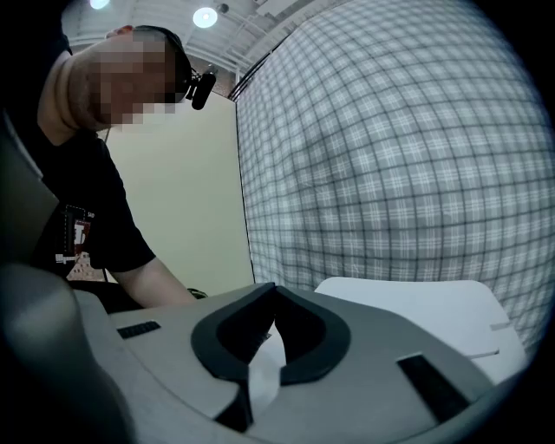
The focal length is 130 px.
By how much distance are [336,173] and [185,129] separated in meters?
0.904

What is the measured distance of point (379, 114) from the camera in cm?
25.8

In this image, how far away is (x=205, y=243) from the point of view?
691mm

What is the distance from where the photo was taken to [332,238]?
1.403 ft

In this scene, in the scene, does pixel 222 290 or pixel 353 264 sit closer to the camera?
pixel 353 264

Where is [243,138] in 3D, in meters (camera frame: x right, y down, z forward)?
(-0.248, -0.592, 0.855)

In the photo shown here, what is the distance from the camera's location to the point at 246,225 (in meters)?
0.905

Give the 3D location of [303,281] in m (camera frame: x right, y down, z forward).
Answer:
(0.116, 0.278, 0.548)

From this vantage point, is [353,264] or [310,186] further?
[310,186]

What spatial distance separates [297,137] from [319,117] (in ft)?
0.394

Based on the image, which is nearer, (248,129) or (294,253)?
(294,253)

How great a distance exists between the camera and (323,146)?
0.416 m

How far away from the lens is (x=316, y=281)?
495 millimetres

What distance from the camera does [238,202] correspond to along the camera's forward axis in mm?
880

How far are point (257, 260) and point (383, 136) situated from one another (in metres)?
0.880

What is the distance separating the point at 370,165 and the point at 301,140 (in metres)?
0.294

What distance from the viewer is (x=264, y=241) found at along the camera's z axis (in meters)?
0.750

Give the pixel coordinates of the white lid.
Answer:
(417,313)
